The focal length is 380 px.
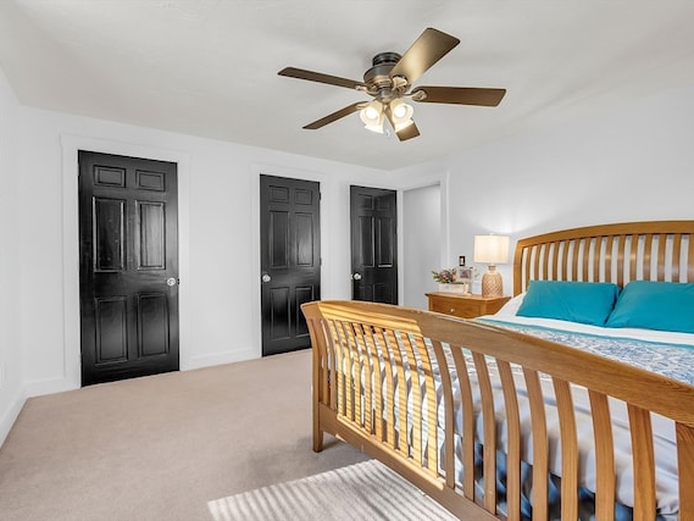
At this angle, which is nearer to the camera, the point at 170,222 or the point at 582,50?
the point at 582,50

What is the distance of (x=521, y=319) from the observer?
9.12 ft

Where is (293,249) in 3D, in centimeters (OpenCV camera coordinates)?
(-64, -13, 455)

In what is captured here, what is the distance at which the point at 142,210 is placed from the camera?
3.60 meters

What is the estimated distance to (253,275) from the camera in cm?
427

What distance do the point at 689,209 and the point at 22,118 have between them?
17.0 feet

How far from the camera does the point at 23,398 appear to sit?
119 inches

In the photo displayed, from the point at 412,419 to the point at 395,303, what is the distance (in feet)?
13.0

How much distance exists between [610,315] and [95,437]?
3466 millimetres

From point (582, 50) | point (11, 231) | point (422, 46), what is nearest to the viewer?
point (422, 46)

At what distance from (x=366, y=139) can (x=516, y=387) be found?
10.5 ft

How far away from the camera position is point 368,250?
5.19 metres

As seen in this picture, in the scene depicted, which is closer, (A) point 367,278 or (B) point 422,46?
(B) point 422,46

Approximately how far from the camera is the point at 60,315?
3284mm

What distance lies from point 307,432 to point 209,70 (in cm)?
242

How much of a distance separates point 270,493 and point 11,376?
89.6 inches

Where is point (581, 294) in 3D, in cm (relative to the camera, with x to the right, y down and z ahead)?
(169, 25, 276)

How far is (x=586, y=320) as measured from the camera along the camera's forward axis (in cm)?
262

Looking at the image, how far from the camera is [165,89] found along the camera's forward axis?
9.09 ft

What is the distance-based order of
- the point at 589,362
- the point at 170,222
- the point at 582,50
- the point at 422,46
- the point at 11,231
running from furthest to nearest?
1. the point at 170,222
2. the point at 11,231
3. the point at 582,50
4. the point at 422,46
5. the point at 589,362

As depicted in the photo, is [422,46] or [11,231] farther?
[11,231]

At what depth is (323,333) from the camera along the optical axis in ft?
6.77

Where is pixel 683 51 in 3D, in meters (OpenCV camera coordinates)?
(1.98, -1.23, 2.26)
